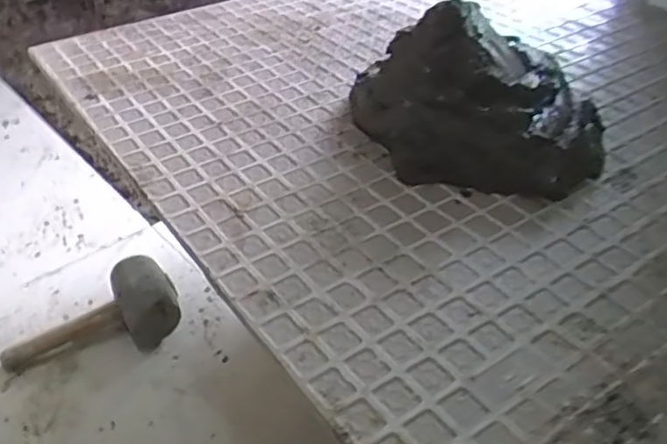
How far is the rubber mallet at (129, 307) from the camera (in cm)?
84.3
